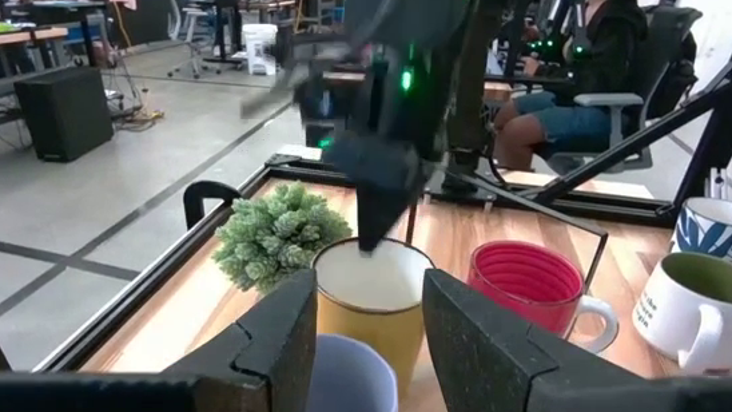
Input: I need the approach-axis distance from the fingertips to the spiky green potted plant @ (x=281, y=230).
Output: 325 millimetres
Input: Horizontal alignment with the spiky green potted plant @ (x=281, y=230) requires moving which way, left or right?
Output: left
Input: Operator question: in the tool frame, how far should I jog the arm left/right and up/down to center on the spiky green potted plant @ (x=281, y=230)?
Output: left: 70 millimetres / down: 117 millimetres
